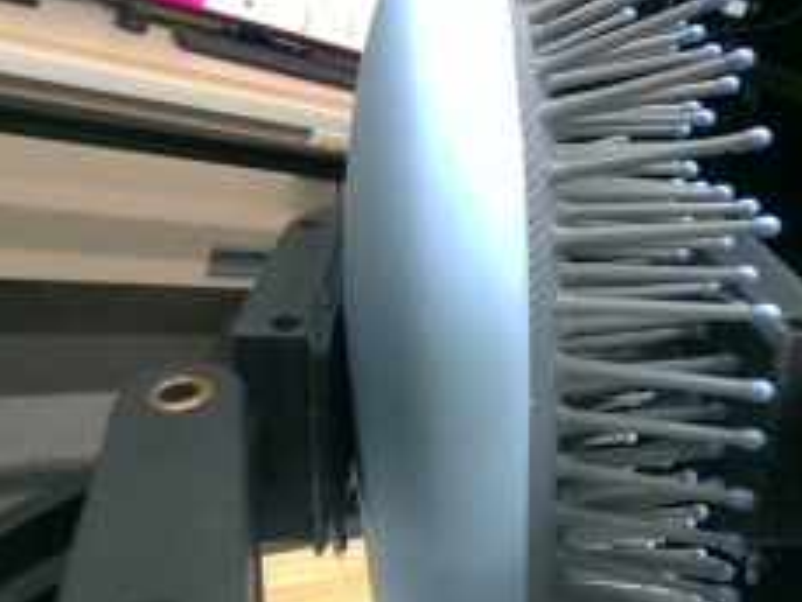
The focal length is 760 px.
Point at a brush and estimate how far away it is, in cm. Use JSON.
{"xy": [506, 537], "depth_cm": 7.1}
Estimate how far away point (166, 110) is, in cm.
122.6
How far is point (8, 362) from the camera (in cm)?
156.0
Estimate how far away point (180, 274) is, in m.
1.445
